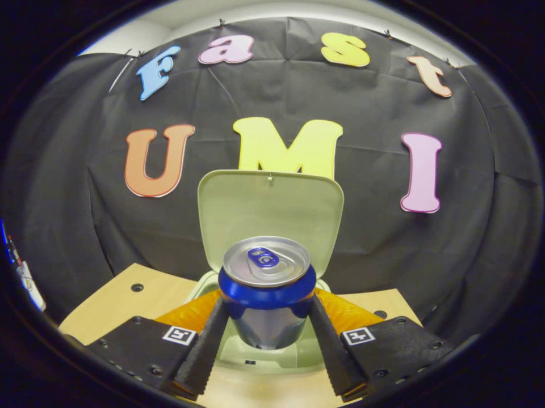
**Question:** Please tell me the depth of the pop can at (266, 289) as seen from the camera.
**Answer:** 9 centimetres.

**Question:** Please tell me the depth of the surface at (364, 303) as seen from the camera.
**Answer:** 50 centimetres.

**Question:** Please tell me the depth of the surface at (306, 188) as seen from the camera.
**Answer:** 22 centimetres.

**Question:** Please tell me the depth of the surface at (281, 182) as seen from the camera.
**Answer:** 22 centimetres.

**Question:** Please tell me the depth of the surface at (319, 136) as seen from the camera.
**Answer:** 51 centimetres.

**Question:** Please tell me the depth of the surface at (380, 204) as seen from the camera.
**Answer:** 50 centimetres.

